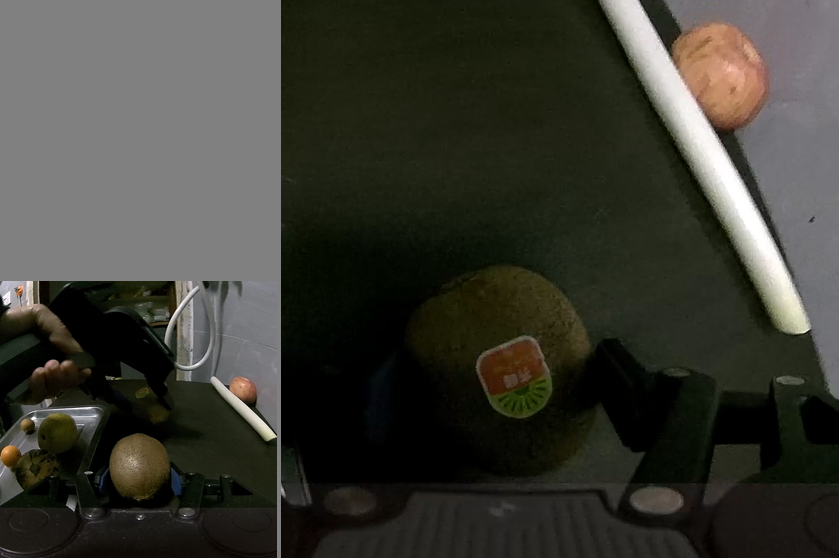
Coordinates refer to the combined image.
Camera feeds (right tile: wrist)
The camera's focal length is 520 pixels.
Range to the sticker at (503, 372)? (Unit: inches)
5.0 in

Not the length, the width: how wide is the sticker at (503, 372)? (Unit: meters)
0.018 m

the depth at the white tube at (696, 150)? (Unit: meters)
0.283 m

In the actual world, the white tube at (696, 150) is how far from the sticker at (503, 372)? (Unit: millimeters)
205 mm

